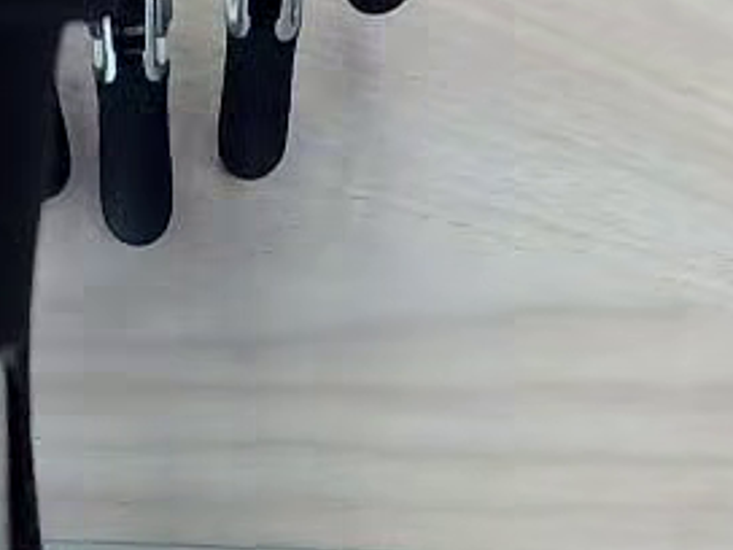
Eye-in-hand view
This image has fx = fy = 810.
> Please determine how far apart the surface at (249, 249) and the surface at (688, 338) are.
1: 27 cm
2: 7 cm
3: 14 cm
3: 14 cm
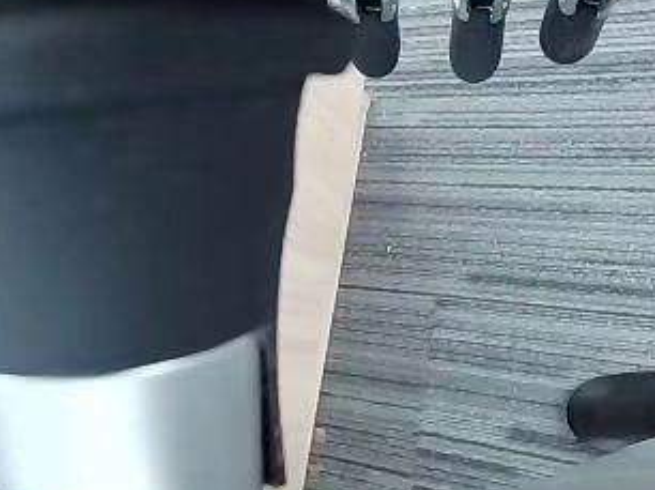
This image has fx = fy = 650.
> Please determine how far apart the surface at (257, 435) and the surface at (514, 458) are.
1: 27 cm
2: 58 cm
2: 58 cm
